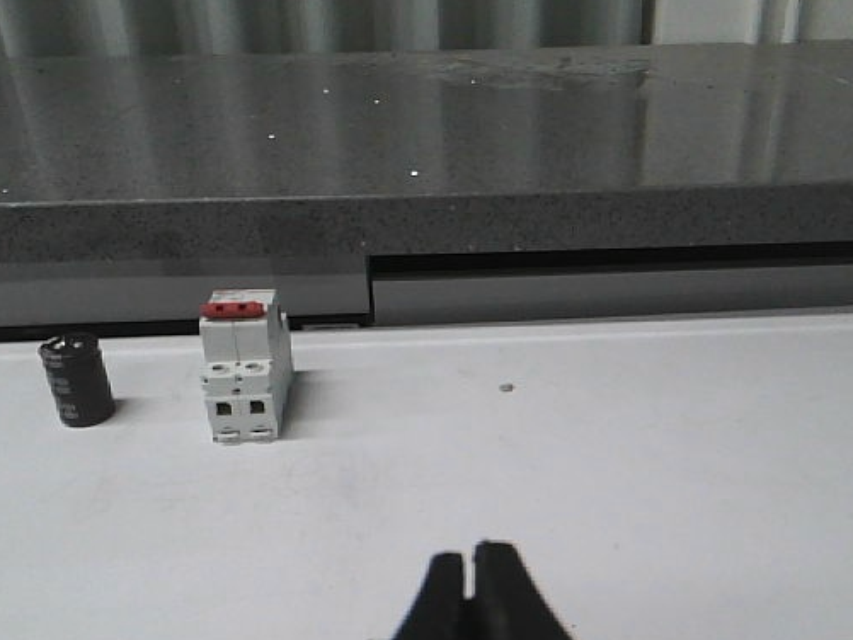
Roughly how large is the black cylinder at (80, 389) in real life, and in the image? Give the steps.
True size ≈ 5.2 cm
Opposite edges: (65, 334), (90, 424)
Size in pixels = √((90 − 65)² + (424 − 334)²) = 93 px
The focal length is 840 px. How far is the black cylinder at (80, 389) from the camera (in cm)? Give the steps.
Distance = focal length × true size ÷ size in pixels = 840 × 5.2 ÷ 93 = 47.0 cm
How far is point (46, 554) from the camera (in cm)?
38.6
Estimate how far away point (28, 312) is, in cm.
57.3
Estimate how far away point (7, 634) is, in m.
0.343
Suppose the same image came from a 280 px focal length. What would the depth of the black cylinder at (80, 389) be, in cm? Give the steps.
Distance = focal length × true size ÷ size in pixels = 280 × 5.2 ÷ 93 = 15.7 cm
